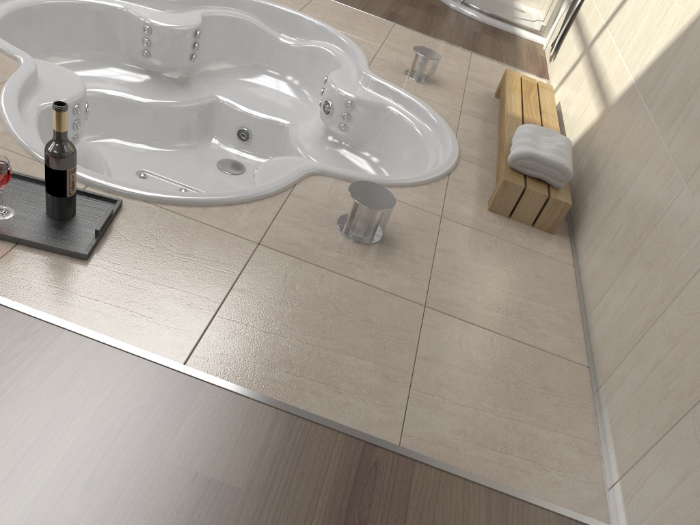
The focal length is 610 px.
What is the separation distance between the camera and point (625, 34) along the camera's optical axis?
8.41 feet

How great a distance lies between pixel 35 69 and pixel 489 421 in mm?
1846

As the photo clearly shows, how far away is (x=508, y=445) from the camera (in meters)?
1.40

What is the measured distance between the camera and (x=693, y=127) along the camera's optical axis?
1.66m

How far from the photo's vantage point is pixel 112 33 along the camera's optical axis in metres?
2.91

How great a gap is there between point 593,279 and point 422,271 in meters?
0.58

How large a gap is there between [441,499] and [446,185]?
132cm

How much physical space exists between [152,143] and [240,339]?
6.46ft

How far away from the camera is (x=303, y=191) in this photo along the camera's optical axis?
77.9 inches

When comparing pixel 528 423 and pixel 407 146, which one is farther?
pixel 407 146

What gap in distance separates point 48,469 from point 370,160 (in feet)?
7.23

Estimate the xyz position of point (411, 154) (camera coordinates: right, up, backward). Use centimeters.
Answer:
(28, 50, -280)

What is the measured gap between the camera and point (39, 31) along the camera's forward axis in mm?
2710

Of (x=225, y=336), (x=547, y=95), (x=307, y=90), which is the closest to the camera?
(x=225, y=336)

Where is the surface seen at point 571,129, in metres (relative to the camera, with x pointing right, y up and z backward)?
(1.04, 0.62, -2.84)

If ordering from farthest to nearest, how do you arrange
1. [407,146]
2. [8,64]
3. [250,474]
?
[407,146] → [8,64] → [250,474]

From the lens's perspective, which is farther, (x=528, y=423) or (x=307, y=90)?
(x=307, y=90)

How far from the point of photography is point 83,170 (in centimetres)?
170

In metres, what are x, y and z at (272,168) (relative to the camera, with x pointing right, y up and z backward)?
(-0.27, 0.33, -2.12)

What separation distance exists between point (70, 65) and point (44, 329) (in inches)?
80.9

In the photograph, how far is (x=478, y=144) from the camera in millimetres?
2665

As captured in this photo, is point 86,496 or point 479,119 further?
point 479,119

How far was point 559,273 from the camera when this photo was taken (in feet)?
6.68
